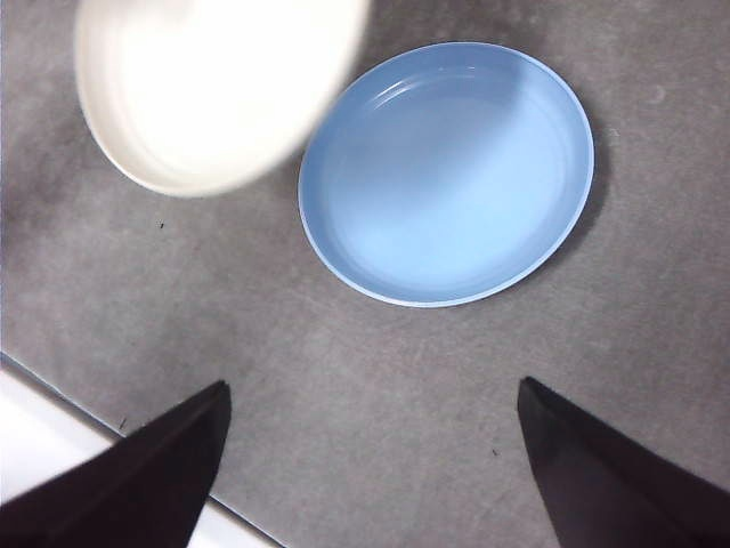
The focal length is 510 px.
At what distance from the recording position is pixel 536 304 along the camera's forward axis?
0.33 meters

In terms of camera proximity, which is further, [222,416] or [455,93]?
[455,93]

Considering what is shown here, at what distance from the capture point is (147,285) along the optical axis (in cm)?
41.4

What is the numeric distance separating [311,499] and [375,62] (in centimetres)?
33.4

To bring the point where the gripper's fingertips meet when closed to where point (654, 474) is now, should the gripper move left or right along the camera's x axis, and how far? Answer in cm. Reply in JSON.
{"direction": "right", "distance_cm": 4.2}

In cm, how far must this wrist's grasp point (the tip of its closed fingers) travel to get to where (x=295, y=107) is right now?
21.0

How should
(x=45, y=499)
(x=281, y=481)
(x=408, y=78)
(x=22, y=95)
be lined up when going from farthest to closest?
1. (x=22, y=95)
2. (x=408, y=78)
3. (x=281, y=481)
4. (x=45, y=499)

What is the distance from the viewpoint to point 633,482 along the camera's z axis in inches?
3.04

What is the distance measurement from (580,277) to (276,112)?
0.690 feet

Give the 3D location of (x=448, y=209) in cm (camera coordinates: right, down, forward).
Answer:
(5.2, -4.4, 35.9)

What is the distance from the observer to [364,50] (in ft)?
1.43

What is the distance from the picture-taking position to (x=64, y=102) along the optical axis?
517mm

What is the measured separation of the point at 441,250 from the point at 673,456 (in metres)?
0.18

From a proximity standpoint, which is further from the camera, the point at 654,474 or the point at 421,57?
the point at 421,57

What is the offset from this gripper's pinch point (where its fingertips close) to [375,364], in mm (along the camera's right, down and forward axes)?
(0, 32, 219)

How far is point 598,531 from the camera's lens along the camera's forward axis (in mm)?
88

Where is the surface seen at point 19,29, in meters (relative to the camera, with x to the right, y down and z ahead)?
(-0.404, -0.278, 0.583)

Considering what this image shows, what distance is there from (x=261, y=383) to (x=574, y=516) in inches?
11.42

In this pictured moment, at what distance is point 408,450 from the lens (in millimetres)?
318

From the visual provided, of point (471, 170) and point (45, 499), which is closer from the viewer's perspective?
point (45, 499)

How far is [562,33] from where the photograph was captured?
385mm

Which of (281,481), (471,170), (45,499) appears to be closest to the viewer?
(45,499)

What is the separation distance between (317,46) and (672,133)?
0.23 meters

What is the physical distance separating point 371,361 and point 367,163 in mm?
147

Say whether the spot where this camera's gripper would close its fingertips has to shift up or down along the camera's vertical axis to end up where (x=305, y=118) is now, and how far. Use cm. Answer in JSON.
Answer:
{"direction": "up", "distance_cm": 11.5}

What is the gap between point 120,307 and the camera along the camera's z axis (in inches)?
16.32

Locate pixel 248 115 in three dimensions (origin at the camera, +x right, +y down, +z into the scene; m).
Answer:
(-0.075, -0.093, 0.306)
